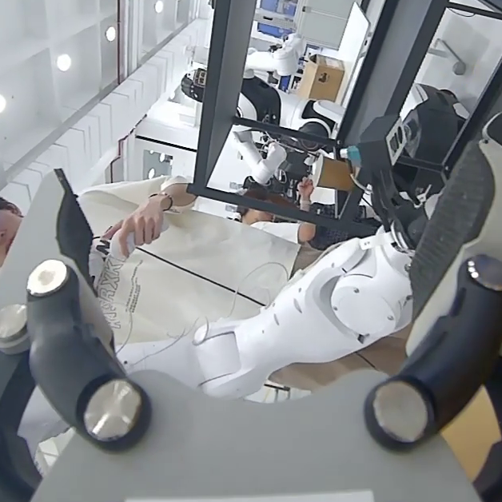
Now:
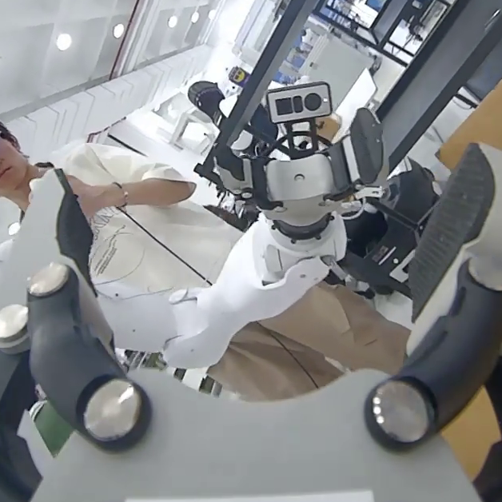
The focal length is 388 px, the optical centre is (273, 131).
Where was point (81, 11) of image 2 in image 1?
[70, 26]
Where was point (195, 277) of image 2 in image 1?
[226, 285]
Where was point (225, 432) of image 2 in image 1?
on the gripper
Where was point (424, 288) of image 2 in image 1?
on the gripper
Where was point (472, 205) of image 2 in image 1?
on the gripper
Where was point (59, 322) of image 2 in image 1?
on the gripper
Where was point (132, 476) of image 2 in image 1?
on the gripper
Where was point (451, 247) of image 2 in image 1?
on the gripper
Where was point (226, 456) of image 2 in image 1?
on the gripper
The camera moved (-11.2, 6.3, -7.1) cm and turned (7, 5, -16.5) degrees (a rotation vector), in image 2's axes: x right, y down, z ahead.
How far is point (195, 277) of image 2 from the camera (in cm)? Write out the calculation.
Match in image 1: (226, 285)
Lens distortion: small
Without the rotation = (226, 285) rotated by (-7, -5, 16.5) degrees = (135, 319)
Parallax in x = 135 - 195 = -60 px
Pixels from centre = 135 - 273 = -138 px
Depth = (focal length · move right - pixels from centre · move ahead) / parallax = (388 · (-11.2) - (-138) · (-7.1)) / (-60) = (-4345.6 - 979.8) / (-60) = -5325.4 / (-60) = 88.8 cm
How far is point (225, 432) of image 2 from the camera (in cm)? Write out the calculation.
Match in image 1: it moves with the camera, so can't triangulate
Depth ≈ 5.5 cm
